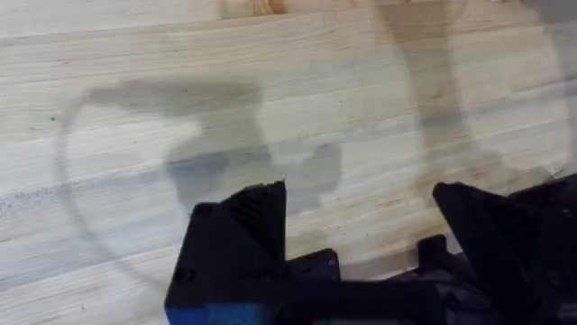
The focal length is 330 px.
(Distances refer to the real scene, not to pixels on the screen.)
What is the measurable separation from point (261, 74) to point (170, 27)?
10.3 centimetres

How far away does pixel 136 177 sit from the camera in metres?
0.34

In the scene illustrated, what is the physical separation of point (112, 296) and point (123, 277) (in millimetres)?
23

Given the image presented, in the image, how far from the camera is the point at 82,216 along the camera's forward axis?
0.33m

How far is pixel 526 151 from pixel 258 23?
17.68 inches

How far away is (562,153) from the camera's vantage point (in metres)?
0.53

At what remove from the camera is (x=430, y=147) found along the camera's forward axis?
1.483 feet

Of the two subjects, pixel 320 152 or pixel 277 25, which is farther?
pixel 320 152

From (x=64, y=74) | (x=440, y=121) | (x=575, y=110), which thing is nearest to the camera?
(x=64, y=74)

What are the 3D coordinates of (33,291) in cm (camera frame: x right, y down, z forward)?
(-25.4, 12.6, 33.0)

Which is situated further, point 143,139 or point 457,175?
point 457,175

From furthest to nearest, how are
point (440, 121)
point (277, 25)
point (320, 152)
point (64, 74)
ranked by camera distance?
1. point (440, 121)
2. point (320, 152)
3. point (277, 25)
4. point (64, 74)

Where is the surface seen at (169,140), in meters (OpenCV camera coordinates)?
(-0.123, -0.027, 0.348)

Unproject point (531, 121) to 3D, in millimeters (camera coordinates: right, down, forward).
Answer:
(376, -68, 502)

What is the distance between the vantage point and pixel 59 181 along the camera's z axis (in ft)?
1.06

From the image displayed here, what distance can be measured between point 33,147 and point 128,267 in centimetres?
15.1

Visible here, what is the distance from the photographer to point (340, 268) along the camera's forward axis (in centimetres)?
43.8

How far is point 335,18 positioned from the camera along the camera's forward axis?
15.10 inches

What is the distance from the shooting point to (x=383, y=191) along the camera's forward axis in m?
0.44

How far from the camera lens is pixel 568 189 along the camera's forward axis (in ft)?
1.73

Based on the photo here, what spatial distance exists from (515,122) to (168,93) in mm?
491

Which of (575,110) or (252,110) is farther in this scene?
(575,110)

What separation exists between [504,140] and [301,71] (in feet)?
1.10
